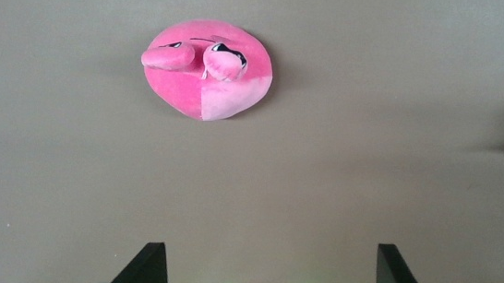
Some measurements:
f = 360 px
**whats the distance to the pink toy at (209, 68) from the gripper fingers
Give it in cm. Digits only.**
31.7

